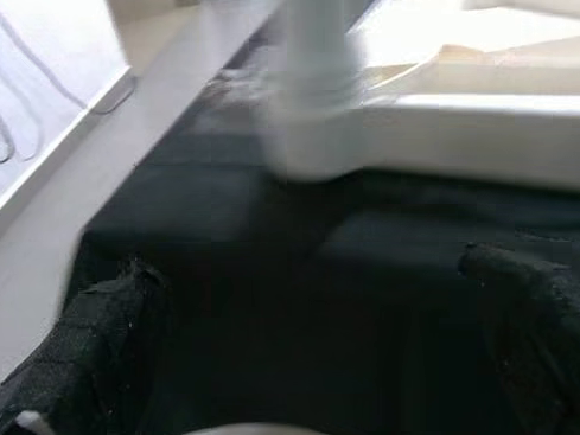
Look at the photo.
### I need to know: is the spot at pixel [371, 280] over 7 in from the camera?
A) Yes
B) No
A) Yes

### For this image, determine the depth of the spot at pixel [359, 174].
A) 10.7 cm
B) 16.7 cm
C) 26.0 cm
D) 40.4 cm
C) 26.0 cm

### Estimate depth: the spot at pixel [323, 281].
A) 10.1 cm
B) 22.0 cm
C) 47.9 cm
B) 22.0 cm

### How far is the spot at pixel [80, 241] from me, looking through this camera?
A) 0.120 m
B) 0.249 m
B) 0.249 m

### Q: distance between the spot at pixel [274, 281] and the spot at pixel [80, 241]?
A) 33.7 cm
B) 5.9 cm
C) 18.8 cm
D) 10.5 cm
D) 10.5 cm

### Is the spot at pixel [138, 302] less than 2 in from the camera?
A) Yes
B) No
B) No

